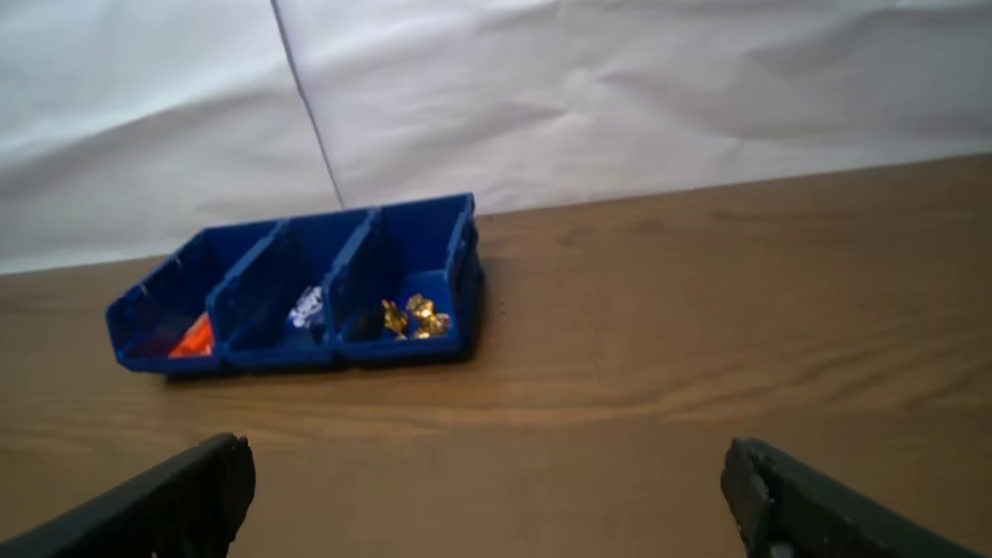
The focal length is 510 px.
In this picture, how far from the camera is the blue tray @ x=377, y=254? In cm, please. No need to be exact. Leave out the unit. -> 47
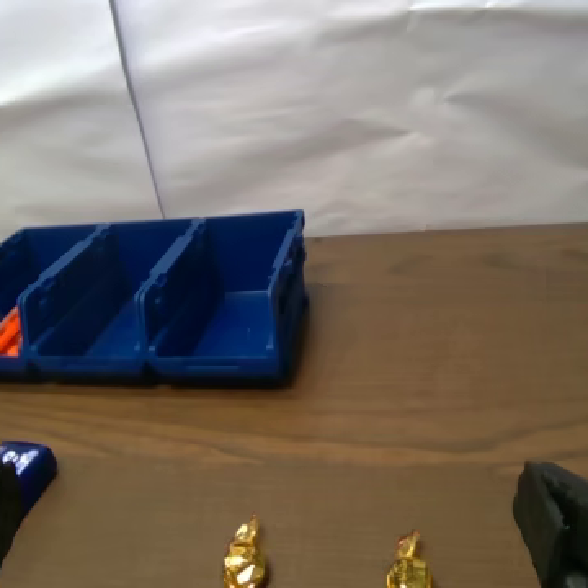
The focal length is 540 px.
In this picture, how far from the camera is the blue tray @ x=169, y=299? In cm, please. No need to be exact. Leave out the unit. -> 41
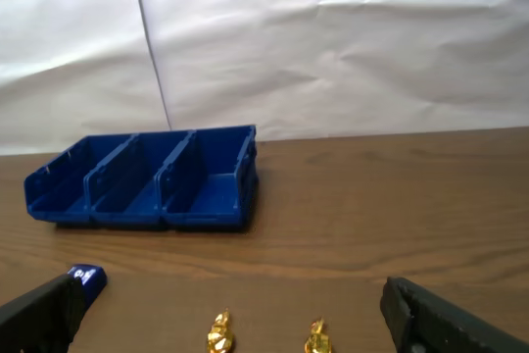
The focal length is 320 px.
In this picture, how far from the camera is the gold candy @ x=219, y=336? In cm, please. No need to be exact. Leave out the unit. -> 27
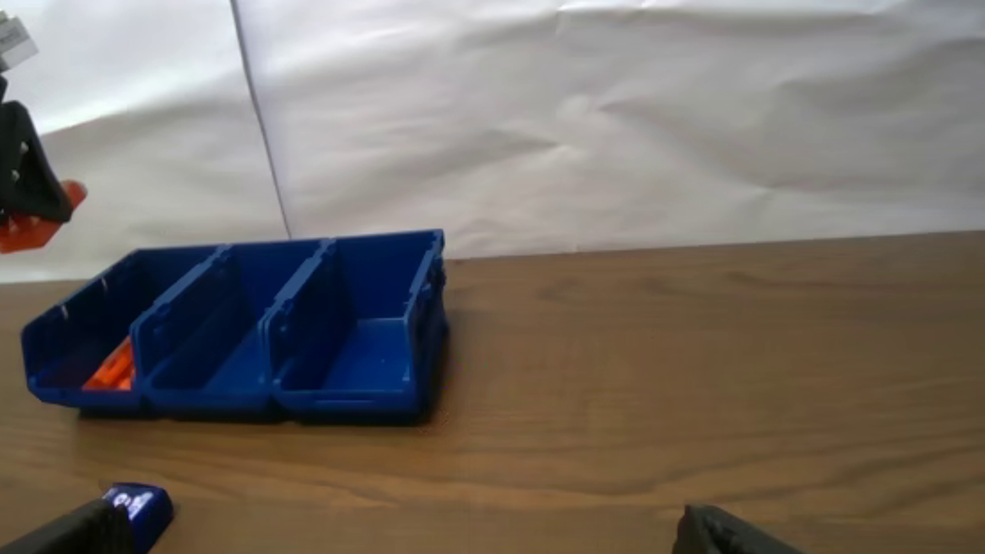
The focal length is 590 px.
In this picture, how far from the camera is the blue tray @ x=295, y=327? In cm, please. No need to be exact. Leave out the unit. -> 41
